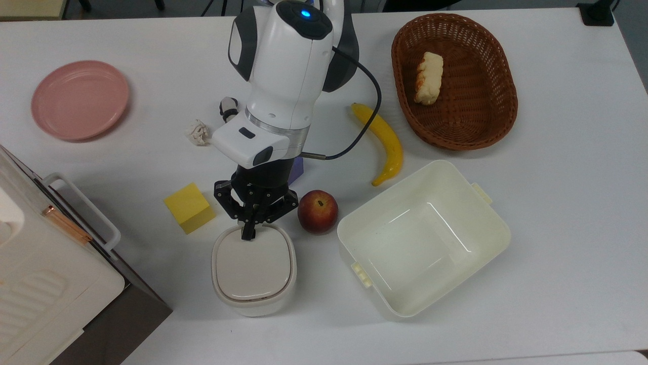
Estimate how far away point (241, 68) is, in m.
0.572
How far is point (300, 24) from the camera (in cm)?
49.7
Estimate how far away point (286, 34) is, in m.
0.495
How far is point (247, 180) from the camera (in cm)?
61.6
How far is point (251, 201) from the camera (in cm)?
65.6
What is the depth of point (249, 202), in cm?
65.6
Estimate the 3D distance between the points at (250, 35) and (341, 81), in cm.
15.1
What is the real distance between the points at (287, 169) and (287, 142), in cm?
6.0
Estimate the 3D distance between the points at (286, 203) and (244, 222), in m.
0.072
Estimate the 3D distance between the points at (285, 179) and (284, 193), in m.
0.041
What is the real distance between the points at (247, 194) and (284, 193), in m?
0.055
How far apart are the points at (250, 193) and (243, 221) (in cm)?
6.2
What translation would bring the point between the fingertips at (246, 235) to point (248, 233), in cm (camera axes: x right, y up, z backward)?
0.6, 0.4, 1.1
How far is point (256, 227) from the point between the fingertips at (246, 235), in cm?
2.9
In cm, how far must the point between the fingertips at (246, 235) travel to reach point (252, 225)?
3.5
